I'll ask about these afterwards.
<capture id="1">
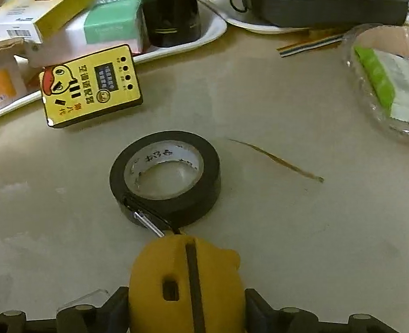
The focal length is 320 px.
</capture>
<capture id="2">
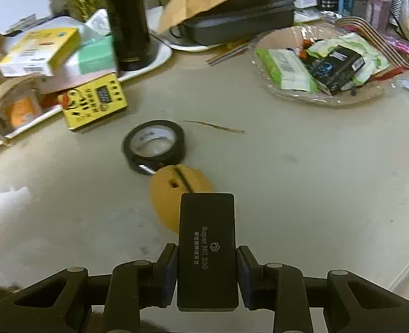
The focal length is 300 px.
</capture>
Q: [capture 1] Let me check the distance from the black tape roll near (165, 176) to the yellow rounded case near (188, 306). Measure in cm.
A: About 13.0 centimetres
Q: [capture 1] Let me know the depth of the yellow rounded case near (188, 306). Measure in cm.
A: About 10.7 centimetres
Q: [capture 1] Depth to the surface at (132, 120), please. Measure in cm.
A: About 27.8 centimetres
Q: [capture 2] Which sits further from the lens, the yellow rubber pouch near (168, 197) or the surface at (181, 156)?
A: The surface at (181, 156)
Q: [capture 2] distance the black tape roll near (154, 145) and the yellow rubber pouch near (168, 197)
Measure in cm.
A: About 10.5 centimetres
